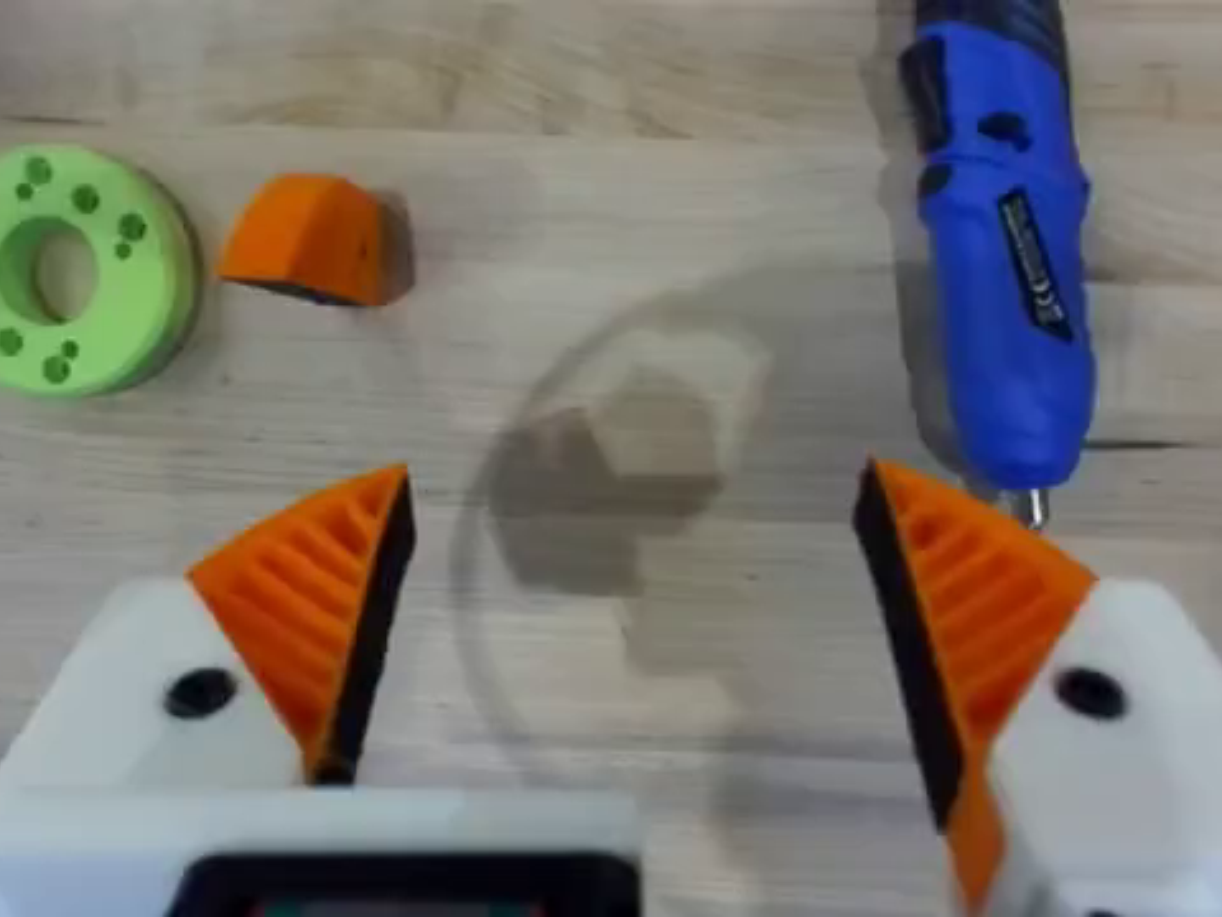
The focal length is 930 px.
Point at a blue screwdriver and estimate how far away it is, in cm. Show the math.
Pixel: (996, 230)
Edge pixels: (930, 256), (1081, 238)
Size in pixels = √((1081 - 930)² + (256 - 238)²) = 152 px
Actual size ≈ 4.7 cm
Distance = focal length × actual size / size in pixels = 930 × 4.7 / 152 = 28.8 cm
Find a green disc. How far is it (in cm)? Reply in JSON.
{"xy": [64, 268], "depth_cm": 34.6}
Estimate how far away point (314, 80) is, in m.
0.34
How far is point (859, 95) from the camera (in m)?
0.34
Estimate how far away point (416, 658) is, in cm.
35.4
